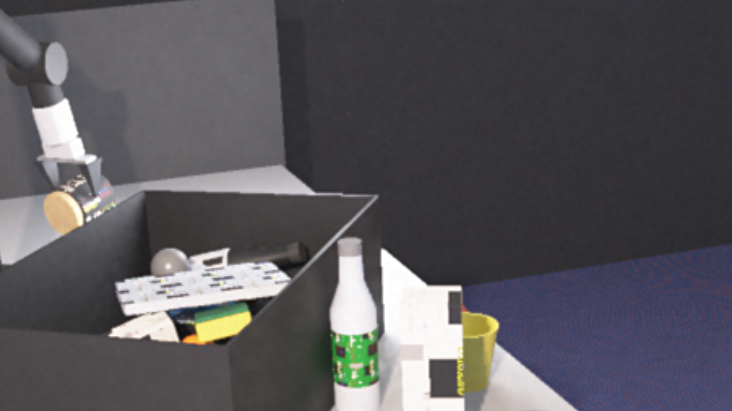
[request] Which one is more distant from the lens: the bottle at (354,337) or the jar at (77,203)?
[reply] The jar
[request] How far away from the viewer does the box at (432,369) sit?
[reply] Around 1.30 m
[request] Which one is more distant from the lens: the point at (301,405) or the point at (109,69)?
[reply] The point at (109,69)
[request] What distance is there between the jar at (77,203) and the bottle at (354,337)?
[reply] Around 0.67 m
